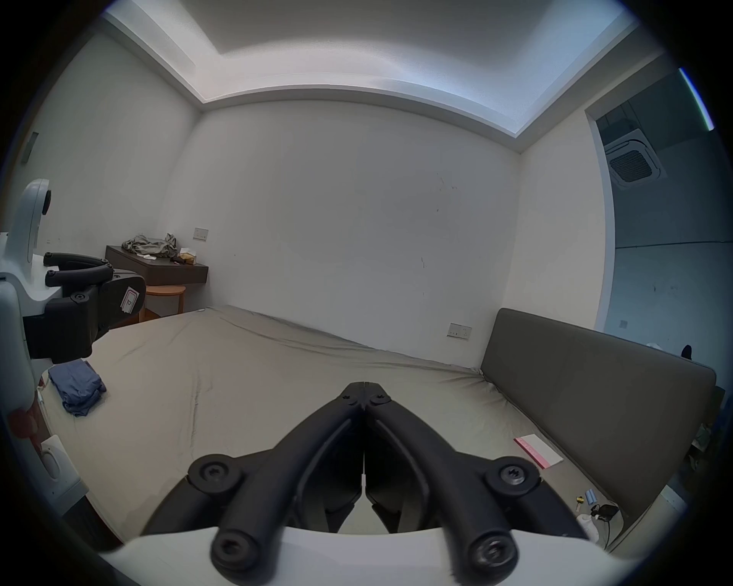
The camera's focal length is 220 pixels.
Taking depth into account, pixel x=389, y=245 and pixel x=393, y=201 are thirty-two centimetres apart.
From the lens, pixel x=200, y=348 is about seventy-five centimetres away.
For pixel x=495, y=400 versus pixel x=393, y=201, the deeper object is pixel x=393, y=201.
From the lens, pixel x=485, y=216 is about one hundred thirty-nine centimetres away.
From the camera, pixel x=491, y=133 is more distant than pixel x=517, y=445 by sixty-eight centimetres.
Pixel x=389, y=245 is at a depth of one hundred forty-two centimetres.
